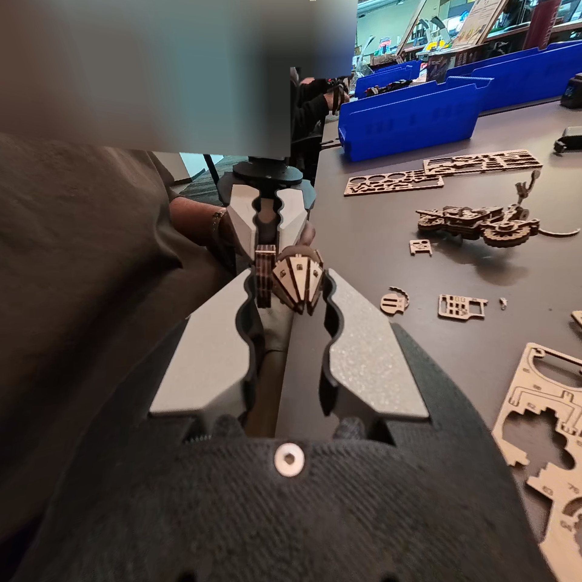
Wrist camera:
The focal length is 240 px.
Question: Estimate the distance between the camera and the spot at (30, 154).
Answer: 6in

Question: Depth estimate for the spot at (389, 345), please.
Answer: 3in

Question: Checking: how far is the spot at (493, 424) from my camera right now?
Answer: 6in

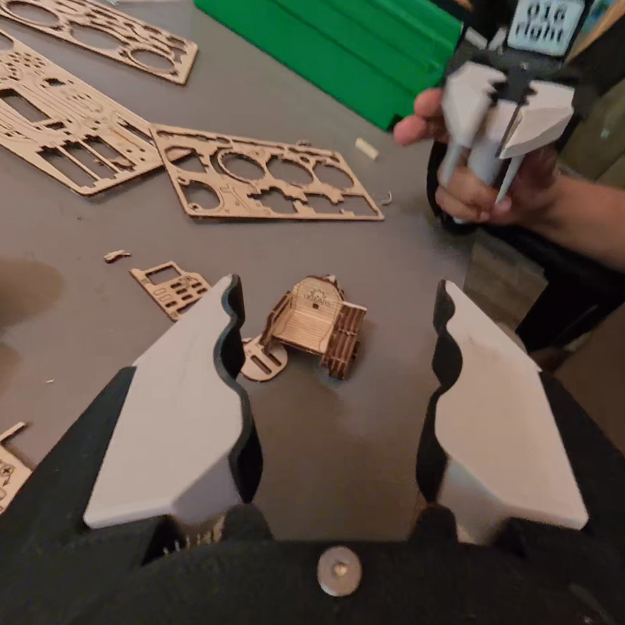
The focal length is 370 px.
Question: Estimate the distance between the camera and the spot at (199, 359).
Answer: 4in

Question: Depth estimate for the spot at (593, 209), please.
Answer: 13in

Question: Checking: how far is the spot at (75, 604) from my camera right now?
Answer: 2in

